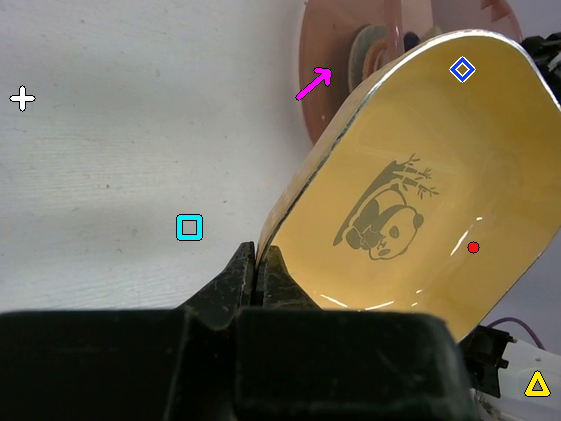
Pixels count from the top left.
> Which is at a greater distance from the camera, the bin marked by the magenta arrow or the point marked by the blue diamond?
I'd go with the bin marked by the magenta arrow.
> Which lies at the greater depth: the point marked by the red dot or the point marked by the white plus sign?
The point marked by the white plus sign is deeper.
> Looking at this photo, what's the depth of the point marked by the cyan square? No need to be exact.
Close to 34 centimeters.
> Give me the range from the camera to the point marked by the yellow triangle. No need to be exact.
The camera is 42 centimeters from the point marked by the yellow triangle.
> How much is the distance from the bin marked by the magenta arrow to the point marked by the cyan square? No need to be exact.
30 centimeters or so.
